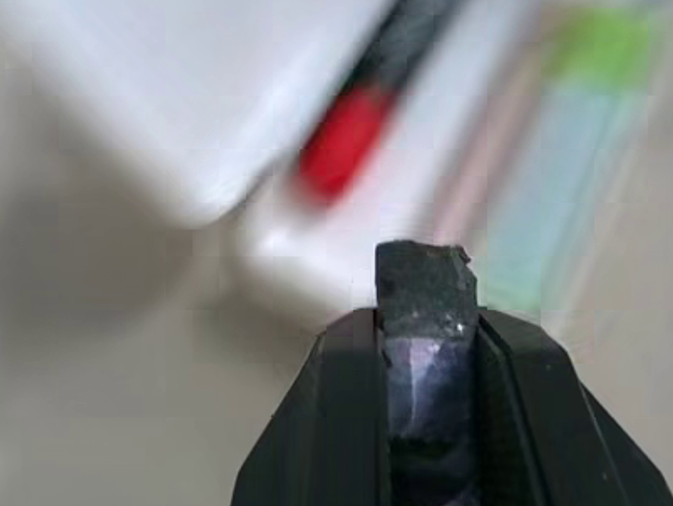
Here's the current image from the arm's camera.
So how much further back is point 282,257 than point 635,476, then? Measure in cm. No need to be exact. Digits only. 11
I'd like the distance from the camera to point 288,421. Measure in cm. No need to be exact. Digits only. 7
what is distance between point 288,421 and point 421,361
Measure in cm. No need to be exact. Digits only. 2
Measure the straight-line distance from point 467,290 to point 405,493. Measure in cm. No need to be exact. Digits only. 3
